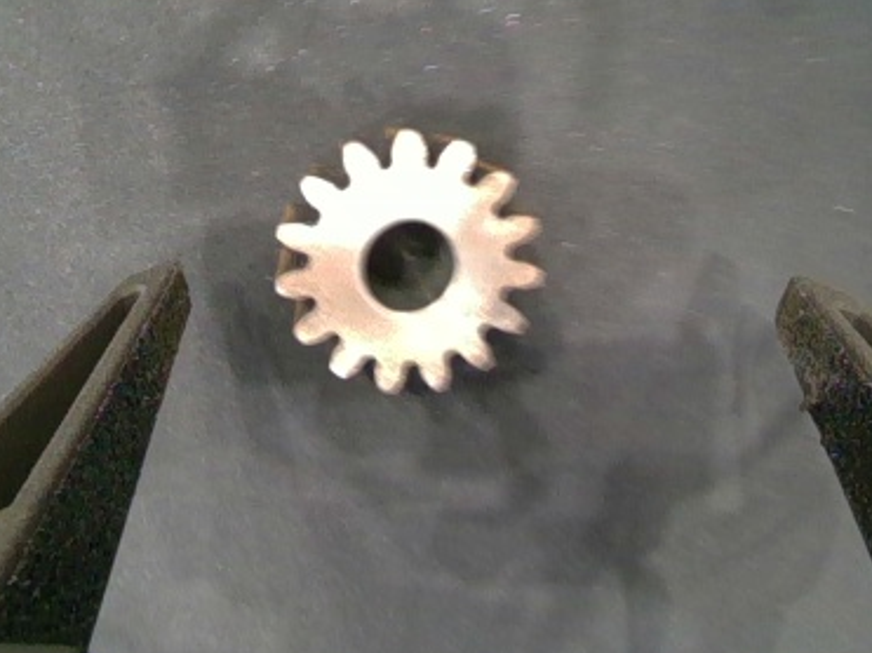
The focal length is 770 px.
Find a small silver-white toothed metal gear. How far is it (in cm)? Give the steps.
Pixel: (403, 196)
Opposite edges: (336, 338), (493, 170)
Span in pixels = sqrt((493 - 336)^2 + (338 - 170)^2) = 230 px
Real span: about 3.7 cm
Depth = focal length * real span / span in pixels = 770 * 3.7 / 230 = 12.4 cm
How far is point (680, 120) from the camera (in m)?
0.145
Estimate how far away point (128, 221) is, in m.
0.136
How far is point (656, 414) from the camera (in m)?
0.163
